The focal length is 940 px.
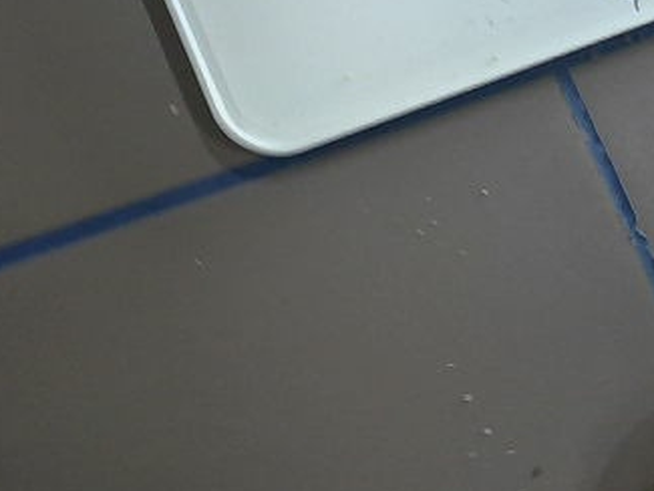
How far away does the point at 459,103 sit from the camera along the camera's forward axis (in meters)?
0.499

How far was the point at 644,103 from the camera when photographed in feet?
1.752

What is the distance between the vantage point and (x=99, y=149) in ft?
1.442

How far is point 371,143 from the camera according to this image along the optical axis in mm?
480

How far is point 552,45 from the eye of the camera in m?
0.520

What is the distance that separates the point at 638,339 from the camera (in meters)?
0.503

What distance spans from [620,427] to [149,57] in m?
0.305

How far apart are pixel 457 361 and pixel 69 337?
0.189 metres

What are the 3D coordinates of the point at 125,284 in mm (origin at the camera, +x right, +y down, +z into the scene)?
(-93, 18, 431)

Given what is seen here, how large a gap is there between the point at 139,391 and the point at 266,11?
0.659 feet

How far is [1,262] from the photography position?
16.44 inches

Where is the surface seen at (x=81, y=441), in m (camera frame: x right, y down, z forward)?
(-0.108, 0.086, 0.413)

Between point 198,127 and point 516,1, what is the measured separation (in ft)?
0.647

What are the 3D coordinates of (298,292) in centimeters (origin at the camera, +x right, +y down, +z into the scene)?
(-1.4, 2.3, 45.4)

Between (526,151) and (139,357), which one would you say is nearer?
(139,357)

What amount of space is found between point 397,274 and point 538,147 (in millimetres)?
111

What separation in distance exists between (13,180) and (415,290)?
20.1 centimetres

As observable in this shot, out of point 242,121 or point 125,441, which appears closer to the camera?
point 125,441

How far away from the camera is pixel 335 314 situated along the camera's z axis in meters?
0.458

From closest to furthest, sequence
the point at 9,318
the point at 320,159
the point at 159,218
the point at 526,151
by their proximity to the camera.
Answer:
1. the point at 9,318
2. the point at 159,218
3. the point at 320,159
4. the point at 526,151

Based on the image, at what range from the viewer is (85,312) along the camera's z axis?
0.424 metres

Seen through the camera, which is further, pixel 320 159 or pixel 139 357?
pixel 320 159

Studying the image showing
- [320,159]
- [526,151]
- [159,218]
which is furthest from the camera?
[526,151]
